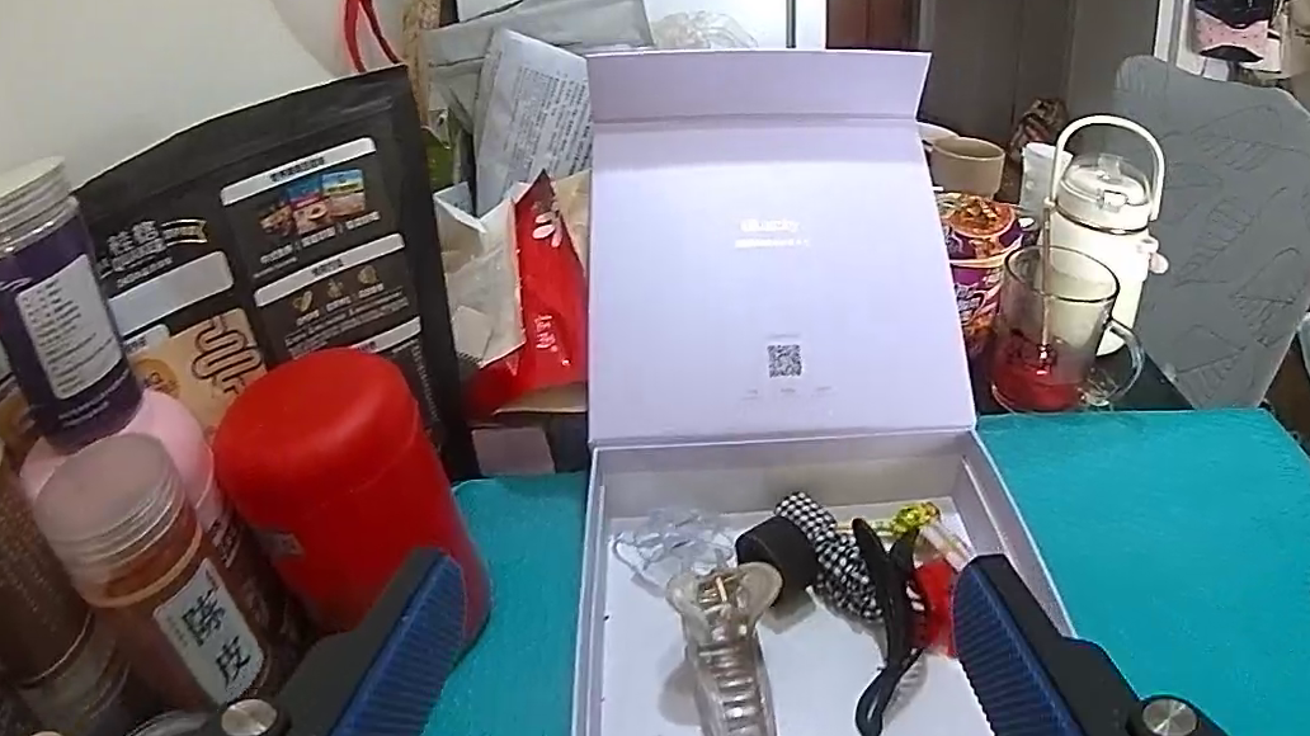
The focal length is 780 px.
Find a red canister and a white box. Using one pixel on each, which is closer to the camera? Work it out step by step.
Red canister: pixel (326, 462), depth ≈ 29.3 cm
White box: pixel (764, 210), depth ≈ 48.1 cm
Comparison: 29.3 < 48.1
Answer: red canister
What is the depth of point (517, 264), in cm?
47.6
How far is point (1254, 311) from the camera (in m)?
0.68
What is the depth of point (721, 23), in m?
0.73
